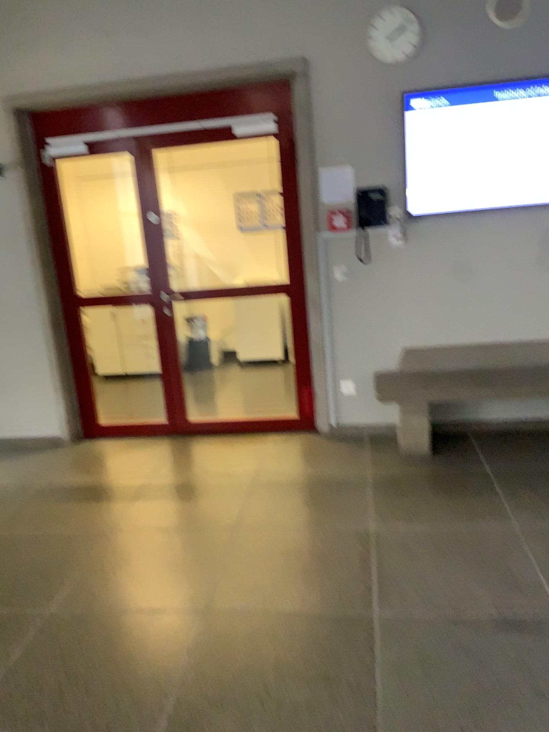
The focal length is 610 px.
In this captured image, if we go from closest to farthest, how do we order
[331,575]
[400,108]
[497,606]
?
1. [497,606]
2. [331,575]
3. [400,108]

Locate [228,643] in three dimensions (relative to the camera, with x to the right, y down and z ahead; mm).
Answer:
(-167, 1074, 2295)

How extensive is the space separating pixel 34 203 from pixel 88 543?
8.05 feet

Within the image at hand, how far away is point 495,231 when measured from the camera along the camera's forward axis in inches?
153

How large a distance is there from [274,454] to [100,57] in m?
2.87

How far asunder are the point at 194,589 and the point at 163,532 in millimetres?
585

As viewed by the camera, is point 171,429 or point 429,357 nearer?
point 429,357

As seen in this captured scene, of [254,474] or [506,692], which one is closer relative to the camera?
[506,692]

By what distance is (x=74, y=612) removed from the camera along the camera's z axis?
102 inches

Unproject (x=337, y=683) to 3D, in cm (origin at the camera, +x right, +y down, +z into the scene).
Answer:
(22, 110, 206)

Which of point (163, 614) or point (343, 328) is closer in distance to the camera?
point (163, 614)

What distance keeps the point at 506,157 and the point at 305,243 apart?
1339mm

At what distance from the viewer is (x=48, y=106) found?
413cm

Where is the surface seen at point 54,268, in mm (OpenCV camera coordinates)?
(-1574, -641, 4387)

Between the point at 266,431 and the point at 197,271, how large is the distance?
1.28m

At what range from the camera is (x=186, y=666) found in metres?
2.21

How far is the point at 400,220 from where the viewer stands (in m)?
3.91

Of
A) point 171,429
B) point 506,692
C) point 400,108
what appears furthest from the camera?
point 171,429

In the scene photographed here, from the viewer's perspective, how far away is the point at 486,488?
3377 millimetres

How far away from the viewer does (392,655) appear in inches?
85.7

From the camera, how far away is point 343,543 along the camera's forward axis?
2938 mm

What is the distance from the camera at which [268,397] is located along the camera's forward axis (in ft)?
15.3

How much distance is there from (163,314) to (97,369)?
835mm
